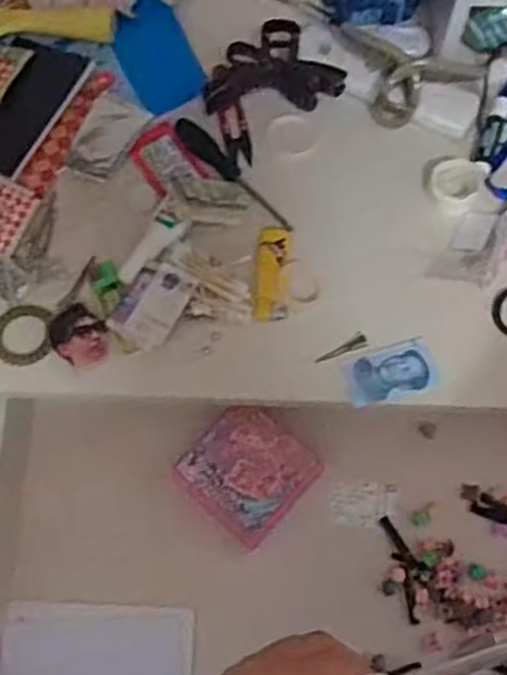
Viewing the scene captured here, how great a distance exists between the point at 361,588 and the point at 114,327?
0.298 meters

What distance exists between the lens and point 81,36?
702 millimetres

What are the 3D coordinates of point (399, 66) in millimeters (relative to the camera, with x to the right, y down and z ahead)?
(120, -223, 646)

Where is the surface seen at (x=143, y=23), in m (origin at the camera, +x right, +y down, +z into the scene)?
(-0.099, -0.281, 0.700)

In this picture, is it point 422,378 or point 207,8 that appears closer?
point 422,378

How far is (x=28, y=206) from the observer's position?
63.5 centimetres

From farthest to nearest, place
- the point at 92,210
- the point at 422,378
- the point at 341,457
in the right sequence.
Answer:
the point at 341,457 > the point at 92,210 > the point at 422,378

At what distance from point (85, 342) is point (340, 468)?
0.268 meters

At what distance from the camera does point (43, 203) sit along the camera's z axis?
25.13 inches

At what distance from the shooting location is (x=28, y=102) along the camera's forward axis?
2.201ft

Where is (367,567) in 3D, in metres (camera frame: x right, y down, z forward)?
(0.097, 0.195, 0.638)

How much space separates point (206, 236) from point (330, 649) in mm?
341

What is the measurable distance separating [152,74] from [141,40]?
0.125 feet

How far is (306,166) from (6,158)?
0.253m

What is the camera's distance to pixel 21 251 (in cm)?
62.0

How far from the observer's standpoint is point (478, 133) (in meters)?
0.655

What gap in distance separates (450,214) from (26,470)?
16.71 inches

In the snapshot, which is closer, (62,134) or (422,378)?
(422,378)

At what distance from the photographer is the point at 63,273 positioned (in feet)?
2.018

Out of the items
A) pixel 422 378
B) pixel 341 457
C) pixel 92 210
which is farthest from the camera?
pixel 341 457

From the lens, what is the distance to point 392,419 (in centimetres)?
72.3

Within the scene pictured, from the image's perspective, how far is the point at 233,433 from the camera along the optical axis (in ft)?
2.107
